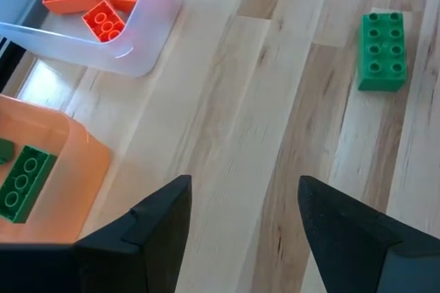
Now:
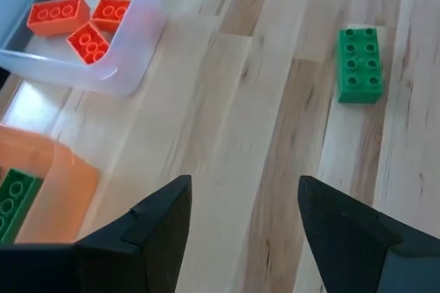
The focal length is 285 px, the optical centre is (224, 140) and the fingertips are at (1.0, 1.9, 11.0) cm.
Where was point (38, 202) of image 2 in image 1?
[52, 179]
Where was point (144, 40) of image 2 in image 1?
[160, 21]
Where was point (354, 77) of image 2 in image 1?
[377, 63]
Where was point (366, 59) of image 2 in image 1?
[391, 44]
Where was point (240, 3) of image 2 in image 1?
out of view
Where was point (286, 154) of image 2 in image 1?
[302, 140]
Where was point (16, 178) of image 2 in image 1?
[30, 155]
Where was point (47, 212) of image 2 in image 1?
[61, 189]
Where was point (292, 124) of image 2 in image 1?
[309, 110]
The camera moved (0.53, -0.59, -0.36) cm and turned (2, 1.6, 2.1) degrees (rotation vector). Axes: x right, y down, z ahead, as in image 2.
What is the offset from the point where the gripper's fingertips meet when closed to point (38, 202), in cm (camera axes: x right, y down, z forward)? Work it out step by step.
Match in image 1: (52, 179)
Lens distortion: small
Without the rotation = (52, 179) rotated by (-2, -1.6, -2.1) degrees = (42, 197)
Disparity in y = 197 - 202 = -5 px, too small to triangulate
Depth: about 19.3 cm
Right of the camera = (x - centre x) * depth / focal length = (38 - 224) * 19.3 / 285 = -12.6 cm
Down from the camera = (y - centre y) * depth / focal length = (202 - 140) * 19.3 / 285 = 4.2 cm
From the fingertips = (right, down, depth) - fingertips = (-12.6, 4.2, 19.3) - (1.0, 1.9, 11.0) = (-13.6, 2.3, 8.3) cm
Between the fingers? no
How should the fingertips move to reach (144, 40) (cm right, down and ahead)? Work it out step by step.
Match in image 1: (160, 21)
Lens distortion: small
Without the rotation = (160, 21) rotated by (-2, -1.6, -2.1) degrees = (148, 34)
Disparity in y = 34 - 40 = -6 px, too small to triangulate
Depth: about 27.7 cm
Right of the camera = (x - centre x) * depth / focal length = (144 - 224) * 27.7 / 285 = -7.8 cm
Down from the camera = (y - centre y) * depth / focal length = (40 - 140) * 27.7 / 285 = -9.7 cm
From the fingertips = (right, down, depth) - fingertips = (-7.8, -9.7, 27.7) - (1.0, 1.9, 11.0) = (-8.8, -11.6, 16.7) cm
Between the fingers? no
